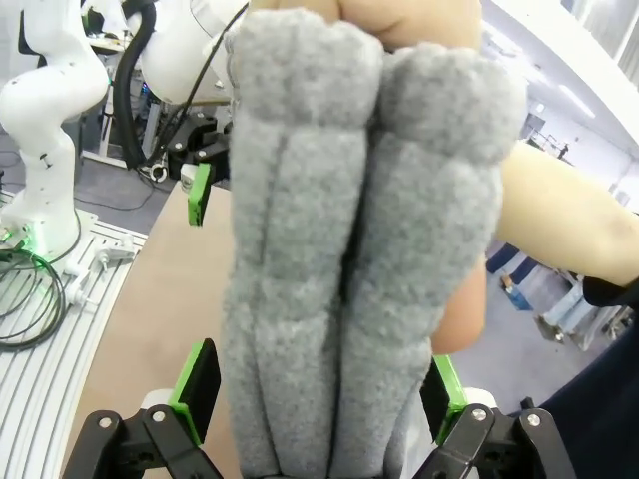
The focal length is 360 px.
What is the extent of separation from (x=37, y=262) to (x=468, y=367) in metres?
2.175

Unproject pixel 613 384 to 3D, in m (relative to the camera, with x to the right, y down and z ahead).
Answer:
(0.400, 0.184, 0.355)

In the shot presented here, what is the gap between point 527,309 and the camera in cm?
290.8

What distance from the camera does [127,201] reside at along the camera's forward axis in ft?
6.559

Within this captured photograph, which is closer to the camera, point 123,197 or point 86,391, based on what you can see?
point 86,391

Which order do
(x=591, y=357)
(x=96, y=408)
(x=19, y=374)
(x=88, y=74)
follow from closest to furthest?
(x=96, y=408), (x=19, y=374), (x=88, y=74), (x=591, y=357)

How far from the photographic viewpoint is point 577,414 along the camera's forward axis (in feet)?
1.282

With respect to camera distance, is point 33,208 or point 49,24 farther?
point 33,208

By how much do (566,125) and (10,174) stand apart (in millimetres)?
7245

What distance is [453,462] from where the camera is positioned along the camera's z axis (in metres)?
0.075

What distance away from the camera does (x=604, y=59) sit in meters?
2.806

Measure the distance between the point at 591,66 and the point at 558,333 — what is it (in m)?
3.072

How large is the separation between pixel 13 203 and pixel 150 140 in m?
1.688

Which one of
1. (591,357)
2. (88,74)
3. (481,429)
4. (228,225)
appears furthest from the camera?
(591,357)

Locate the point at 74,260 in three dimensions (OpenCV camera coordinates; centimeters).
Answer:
(-51.2, 2.3, 63.6)

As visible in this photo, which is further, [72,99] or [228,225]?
[228,225]

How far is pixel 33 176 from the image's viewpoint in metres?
0.503

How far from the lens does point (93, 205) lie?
1.834 metres

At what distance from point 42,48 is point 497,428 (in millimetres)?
756

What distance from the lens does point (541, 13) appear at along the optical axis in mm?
2782

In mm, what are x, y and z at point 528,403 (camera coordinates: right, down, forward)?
(1274, 943, 1837)

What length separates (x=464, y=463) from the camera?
0.244 feet

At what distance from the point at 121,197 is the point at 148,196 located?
18.1 centimetres
